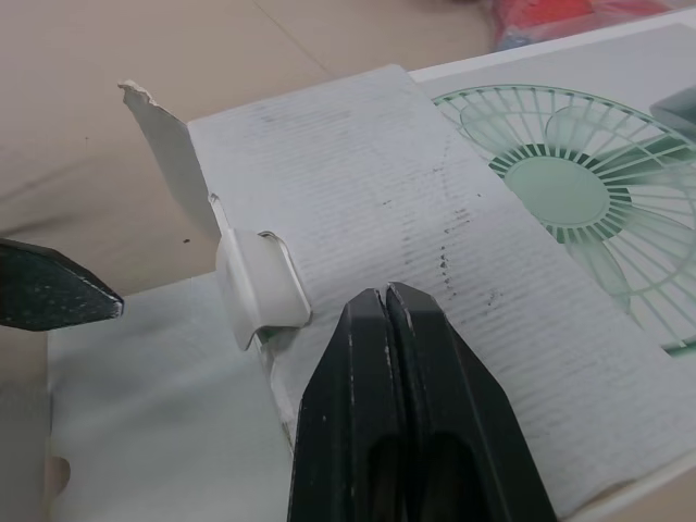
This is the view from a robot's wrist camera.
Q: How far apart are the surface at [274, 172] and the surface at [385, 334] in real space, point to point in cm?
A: 7.6
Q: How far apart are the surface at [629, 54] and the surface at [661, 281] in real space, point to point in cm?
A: 11.7
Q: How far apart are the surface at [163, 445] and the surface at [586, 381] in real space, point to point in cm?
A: 14.7
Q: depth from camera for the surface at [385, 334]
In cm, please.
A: 7.7
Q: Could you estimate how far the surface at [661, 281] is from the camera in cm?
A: 10.7
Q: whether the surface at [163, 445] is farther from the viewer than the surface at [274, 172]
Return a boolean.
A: true
